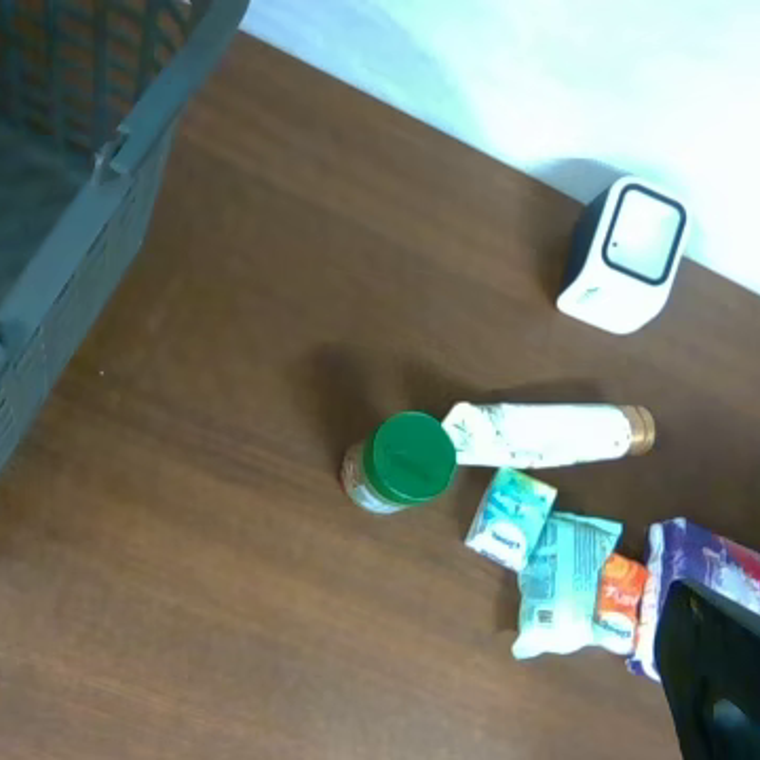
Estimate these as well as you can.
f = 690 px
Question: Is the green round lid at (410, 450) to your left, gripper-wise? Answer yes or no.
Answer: no

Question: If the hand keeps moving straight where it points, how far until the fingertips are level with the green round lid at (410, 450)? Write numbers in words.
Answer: three hundred sixty-one millimetres

